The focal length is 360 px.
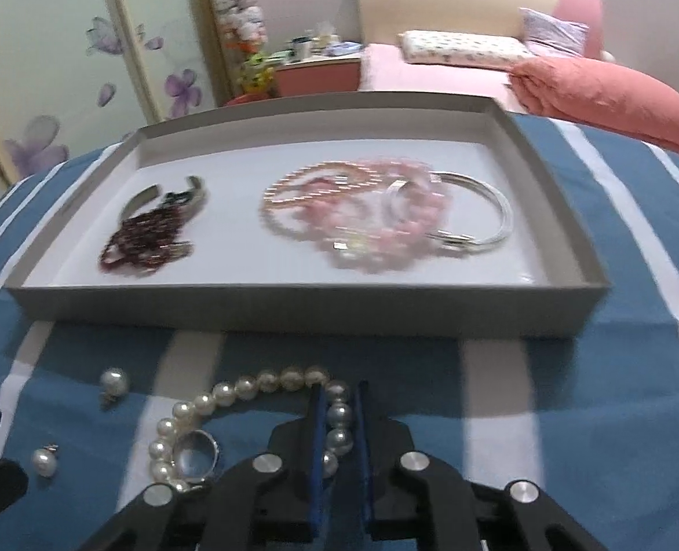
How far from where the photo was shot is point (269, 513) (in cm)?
6.1

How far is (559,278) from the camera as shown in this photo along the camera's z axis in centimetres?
14.9

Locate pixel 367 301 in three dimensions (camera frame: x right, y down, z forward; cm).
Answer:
(1.0, 0.9, 12.5)

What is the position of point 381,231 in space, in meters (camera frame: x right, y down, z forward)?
(0.021, -0.023, 0.179)

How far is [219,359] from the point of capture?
0.147 m

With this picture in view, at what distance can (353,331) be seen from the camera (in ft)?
0.463

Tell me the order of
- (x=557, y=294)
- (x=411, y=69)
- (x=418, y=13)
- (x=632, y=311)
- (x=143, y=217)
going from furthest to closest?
1. (x=418, y=13)
2. (x=411, y=69)
3. (x=143, y=217)
4. (x=632, y=311)
5. (x=557, y=294)

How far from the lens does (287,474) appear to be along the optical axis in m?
0.073

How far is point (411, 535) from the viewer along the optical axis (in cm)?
6.1

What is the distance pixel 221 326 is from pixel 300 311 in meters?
0.042

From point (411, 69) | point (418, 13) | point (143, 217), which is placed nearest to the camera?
point (143, 217)

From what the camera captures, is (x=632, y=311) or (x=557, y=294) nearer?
(x=557, y=294)

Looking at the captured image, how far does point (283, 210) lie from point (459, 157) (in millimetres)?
133

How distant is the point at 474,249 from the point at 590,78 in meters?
1.124

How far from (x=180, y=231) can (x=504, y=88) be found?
146.3 cm

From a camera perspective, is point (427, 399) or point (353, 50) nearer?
point (427, 399)

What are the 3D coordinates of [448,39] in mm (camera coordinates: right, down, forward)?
(553, -1232, 1481)

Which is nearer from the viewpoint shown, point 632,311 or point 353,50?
point 632,311

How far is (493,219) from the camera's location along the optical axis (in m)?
0.189

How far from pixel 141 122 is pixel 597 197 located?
1654mm

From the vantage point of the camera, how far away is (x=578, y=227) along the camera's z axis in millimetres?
135

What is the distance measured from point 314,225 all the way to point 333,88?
183.2cm

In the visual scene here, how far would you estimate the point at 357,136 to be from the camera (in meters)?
0.272
